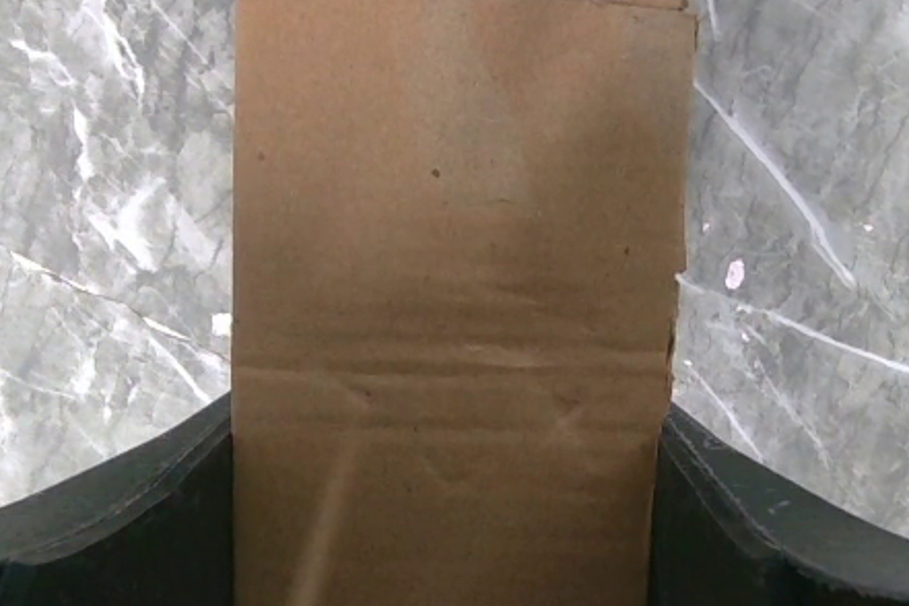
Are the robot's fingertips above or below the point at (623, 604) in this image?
In the image, the robot's fingertips are above the point at (623, 604).
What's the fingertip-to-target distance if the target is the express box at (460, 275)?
Close to 45mm.
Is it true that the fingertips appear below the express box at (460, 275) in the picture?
Yes.
